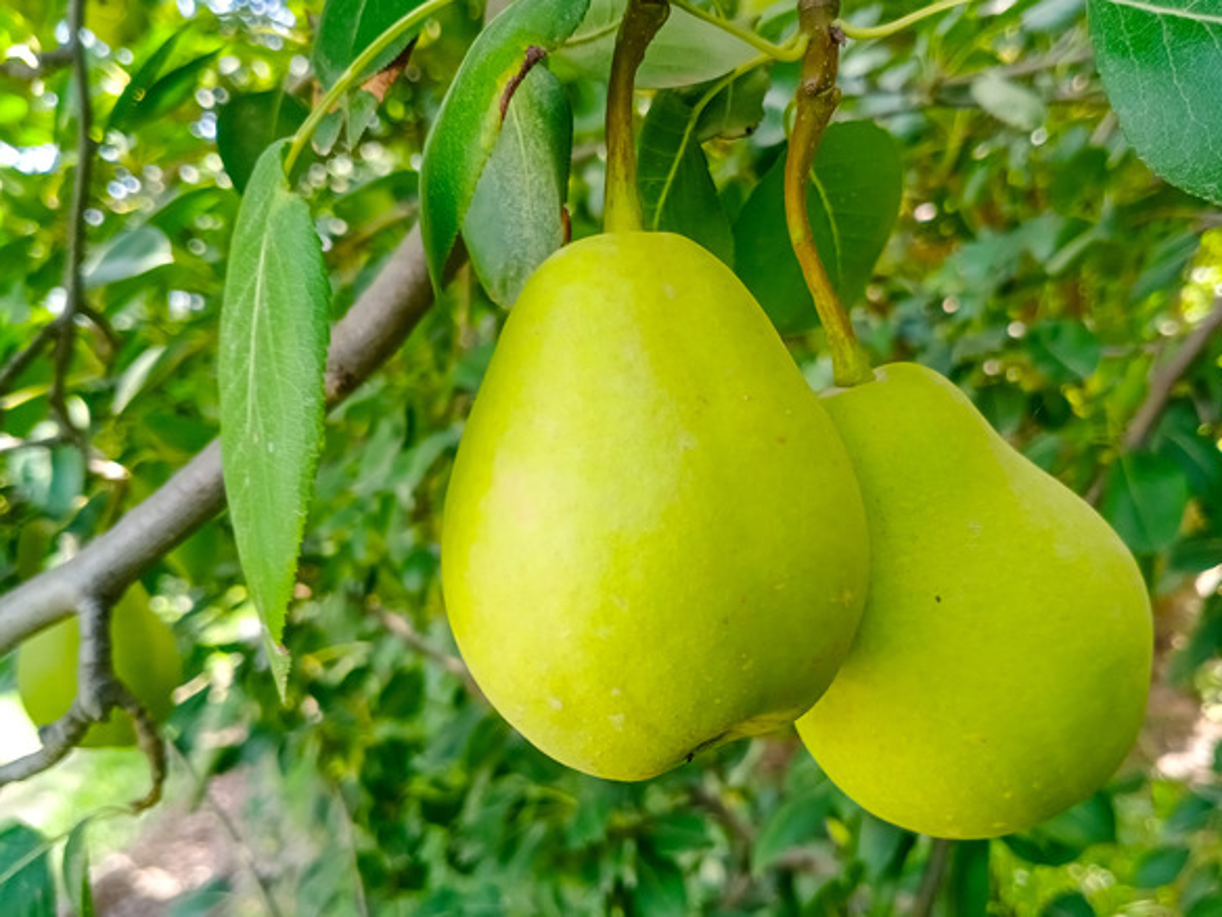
Operator: If you measured straight from the unripe small fruit @ <128, 664> to the green pear @ <647, 513> with a ruler, what would you get? Roughly is fine.
Robot: Close to 29 cm.
Operator: Work out how far the unripe small fruit is from the camera's viewpoint. Roughly is fine.
Robot: Looks like 46 cm.
Operator: How far do you reckon the green leaf @ <270, 384> is from the surface at <894, 777>? Roughly is fine.
Robot: I'd say 14 cm.
Operator: What depth would a depth sensor at the camera report for the green leaf @ <270, 384>? Roughly is fine.
Robot: The green leaf @ <270, 384> sits about 24 cm away.
Operator: Find how much deeper the surface at <1093, 727> is than the green pear @ <647, 513> in this image. Roughly is fine.
Robot: Approximately 4 cm.
Operator: Checking: how far is the surface at <1084, 671> from my camera right now? Roughly is fine.
Robot: Estimated at 28 cm.
Operator: what is distance of the surface at <524, 553> to the camera
Roughly is fine.
Robot: 25 cm.
